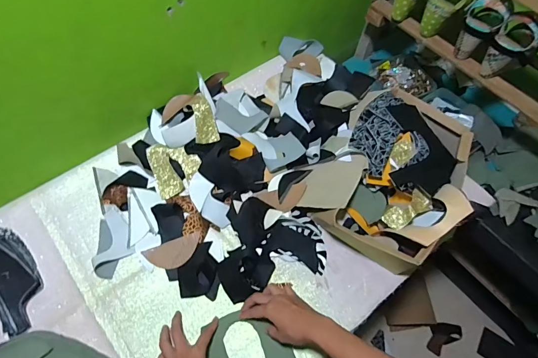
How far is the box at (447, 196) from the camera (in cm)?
70.9
